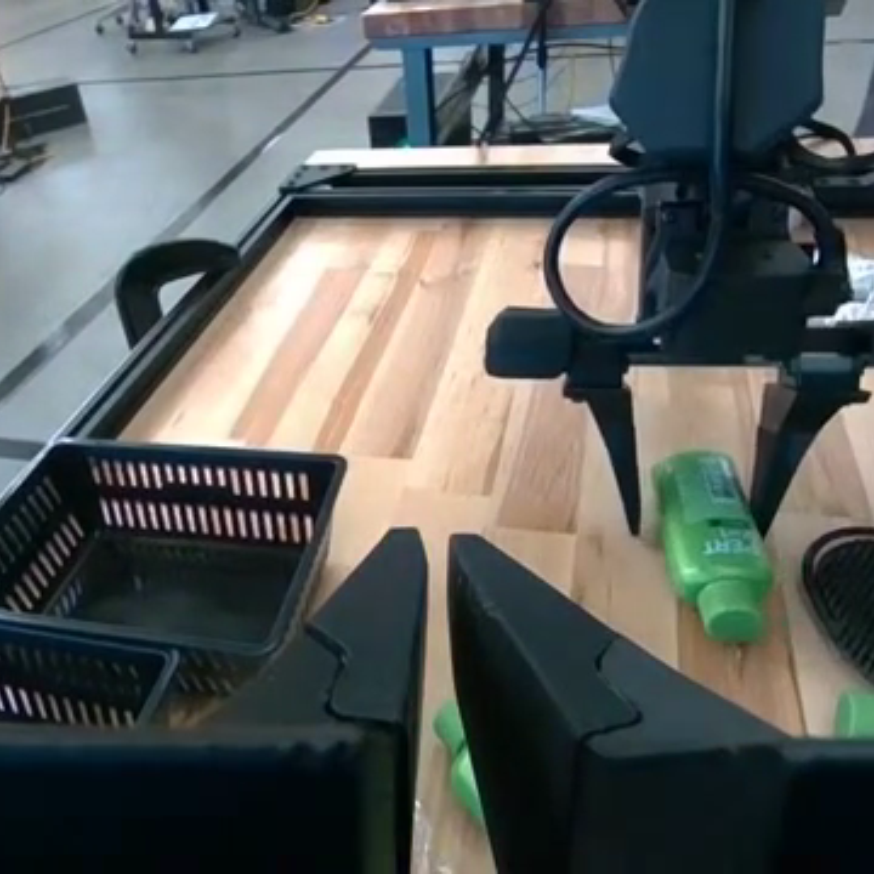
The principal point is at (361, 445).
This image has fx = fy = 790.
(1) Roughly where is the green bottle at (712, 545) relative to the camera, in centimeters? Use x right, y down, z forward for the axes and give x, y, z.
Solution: 14.8, 4.2, 32.9
